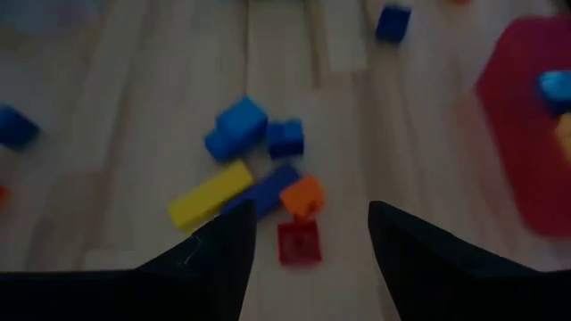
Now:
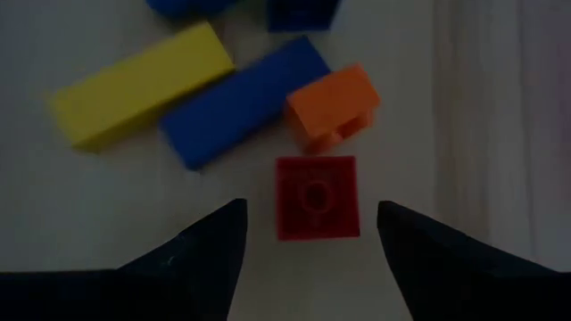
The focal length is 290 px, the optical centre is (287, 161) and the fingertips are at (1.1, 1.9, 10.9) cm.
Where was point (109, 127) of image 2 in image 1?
[196, 216]
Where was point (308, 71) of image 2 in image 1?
[290, 180]
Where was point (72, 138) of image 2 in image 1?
[180, 223]
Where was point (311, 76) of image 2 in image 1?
[290, 182]
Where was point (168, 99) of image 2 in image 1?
[223, 200]
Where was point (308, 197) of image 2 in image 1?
[295, 243]
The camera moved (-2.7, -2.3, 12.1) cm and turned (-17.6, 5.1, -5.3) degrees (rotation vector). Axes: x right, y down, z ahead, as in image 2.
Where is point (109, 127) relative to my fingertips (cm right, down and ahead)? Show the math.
Match in image 1: (196, 216)
Lens distortion: small
Corrected for the turn = (196, 216) rotated by (17.6, -5.1, 5.3) degrees = (167, 116)
Shift in x = 167 - 109 = 58 px
Pixels from centre = 167 - 287 = -120 px
Depth = (focal length · move right - pixels from centre · move ahead) / shift = (290 · (-2.7) - (-120) · 12.1) / 58 = (-783 - (-1452)) / 58 = 669 / 58 = 11.5 cm
Right of the camera ≈ -7.2 cm
Down from the camera ≈ -1.4 cm
From the fingertips = (right, down, depth) - fingertips = (-7.2, -1.4, 11.5) - (1.1, 1.9, 10.9) = (-8.3, -3.3, 0.6) cm
If I closed now, would that point be between the fingertips? no
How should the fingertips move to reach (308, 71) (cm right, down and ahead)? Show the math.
Match in image 1: (290, 180)
Lens distortion: small
Corrected for the turn = (290, 180) rotated by (17.6, -5.1, 5.3) degrees = (266, 88)
Shift in x = 266 - 308 = -42 px
Pixels from centre = 266 - 287 = -21 px
Depth = (focal length · move right - pixels from centre · move ahead) / shift = (290 · (-2.7) - (-21) · 12.1) / (-42) = (-783 - (-254.1)) / (-42) = -528.9 / (-42) = 12.6 cm
Right of the camera = (x - centre x) · depth / focal length = (308 - 287) · 12.6 / 290 = 0.9 cm
Down from the camera = (y - centre y) · depth / focal length = (71 - 161) · 12.6 / 290 = -3.9 cm
From the fingertips = (right, down, depth) - fingertips = (0.9, -3.9, 12.6) - (1.1, 1.9, 10.9) = (-0.2, -5.8, 1.7) cm
If I closed now, would that point be between the fingertips? no
